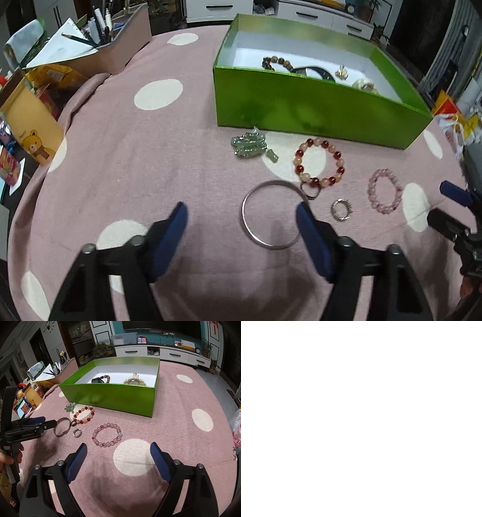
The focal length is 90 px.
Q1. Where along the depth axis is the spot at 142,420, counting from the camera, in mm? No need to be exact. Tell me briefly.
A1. That's 191 millimeters.

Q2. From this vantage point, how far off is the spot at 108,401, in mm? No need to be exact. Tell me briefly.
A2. It's roughly 202 millimeters from the lens.

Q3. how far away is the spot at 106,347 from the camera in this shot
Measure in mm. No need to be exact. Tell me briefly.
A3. Its depth is about 1477 millimeters.

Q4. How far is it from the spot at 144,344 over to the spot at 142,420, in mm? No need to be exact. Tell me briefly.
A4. Roughly 1722 millimeters in a straight line.

